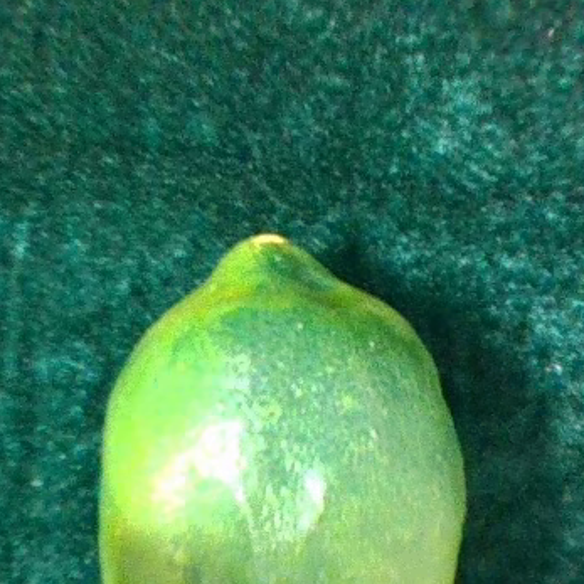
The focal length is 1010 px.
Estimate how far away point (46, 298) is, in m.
0.20
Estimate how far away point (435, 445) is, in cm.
15.5
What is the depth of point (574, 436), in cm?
20.5
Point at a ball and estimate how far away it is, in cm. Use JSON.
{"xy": [281, 505], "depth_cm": 14.6}
